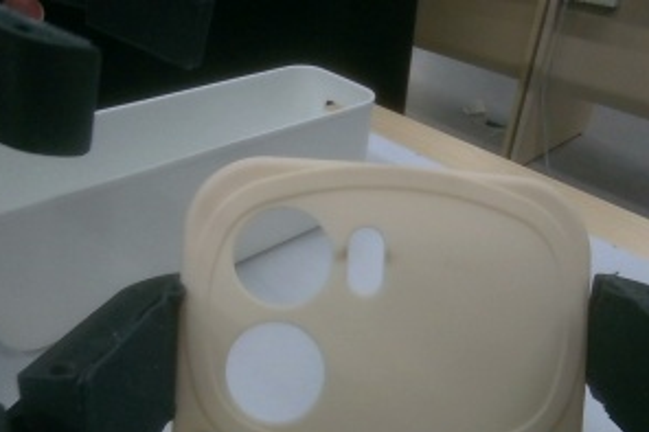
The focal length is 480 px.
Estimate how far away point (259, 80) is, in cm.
36.9
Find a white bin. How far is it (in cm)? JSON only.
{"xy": [44, 231], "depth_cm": 23.6}
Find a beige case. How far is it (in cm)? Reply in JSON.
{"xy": [446, 400], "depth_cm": 8.1}
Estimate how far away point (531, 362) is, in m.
0.081
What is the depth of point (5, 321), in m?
0.252
